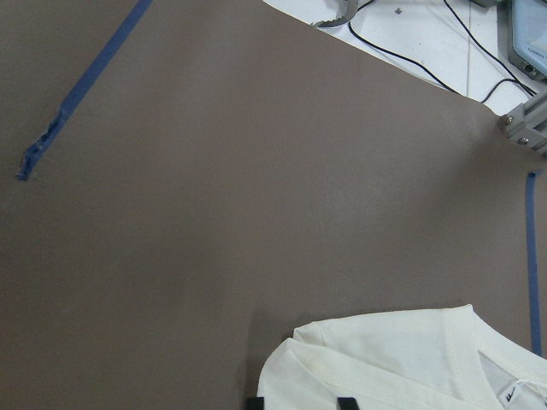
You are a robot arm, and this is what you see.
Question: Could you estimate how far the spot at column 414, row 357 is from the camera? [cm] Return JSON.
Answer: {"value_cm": 27.8}

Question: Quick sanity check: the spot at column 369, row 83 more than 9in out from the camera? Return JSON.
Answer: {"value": true}

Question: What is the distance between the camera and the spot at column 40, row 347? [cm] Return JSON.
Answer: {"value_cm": 21.4}

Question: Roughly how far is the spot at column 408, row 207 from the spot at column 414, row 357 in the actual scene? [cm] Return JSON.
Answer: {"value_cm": 12.1}

